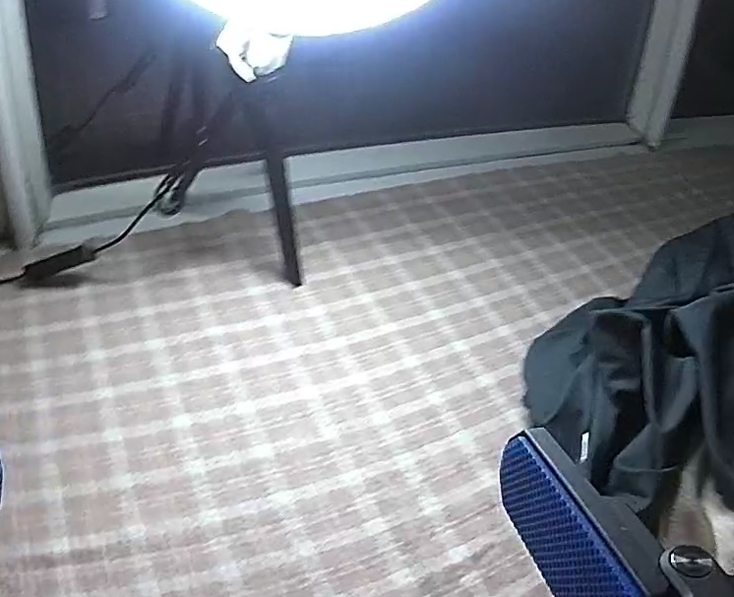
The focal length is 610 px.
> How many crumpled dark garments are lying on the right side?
One
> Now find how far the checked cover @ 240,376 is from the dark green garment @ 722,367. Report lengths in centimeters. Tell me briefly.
33.7 cm or so.
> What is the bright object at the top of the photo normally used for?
It is used to light up the area around it.
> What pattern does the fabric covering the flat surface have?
A checked pattern
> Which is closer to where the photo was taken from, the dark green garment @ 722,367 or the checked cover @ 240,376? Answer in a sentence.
The dark green garment is nearer the lens.
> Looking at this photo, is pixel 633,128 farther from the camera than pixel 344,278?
yes
